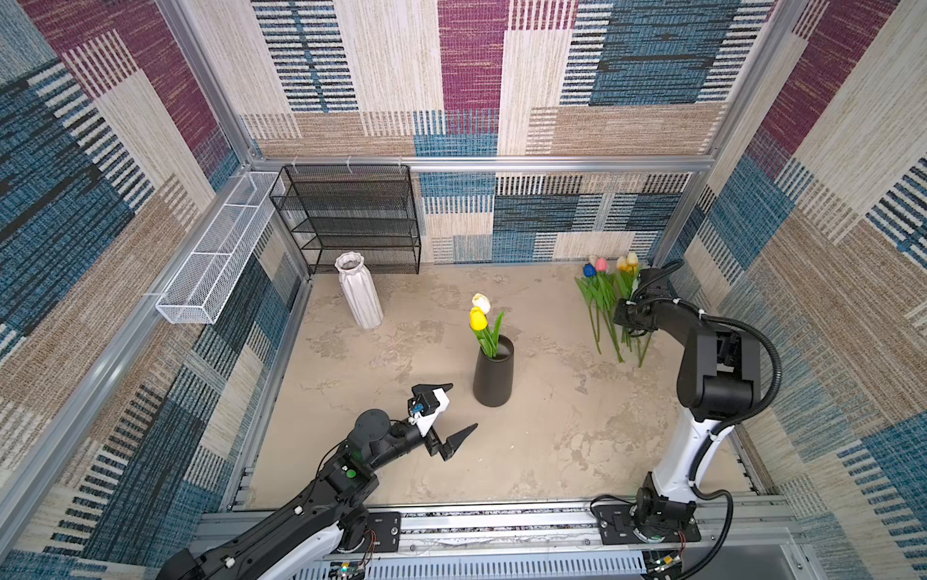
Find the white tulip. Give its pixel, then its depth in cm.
(492, 340), 78.2 cm
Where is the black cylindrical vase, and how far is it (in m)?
(492, 381), 0.913 m
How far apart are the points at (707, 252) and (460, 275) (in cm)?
72.7
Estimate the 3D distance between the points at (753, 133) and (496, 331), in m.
0.76
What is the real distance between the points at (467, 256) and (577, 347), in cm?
47.8
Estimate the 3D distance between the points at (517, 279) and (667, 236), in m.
0.50
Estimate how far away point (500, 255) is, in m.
1.26
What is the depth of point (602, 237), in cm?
121.8
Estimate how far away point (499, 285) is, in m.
1.20
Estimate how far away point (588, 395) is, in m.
0.95
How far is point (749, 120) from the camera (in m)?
0.87
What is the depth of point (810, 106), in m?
0.71
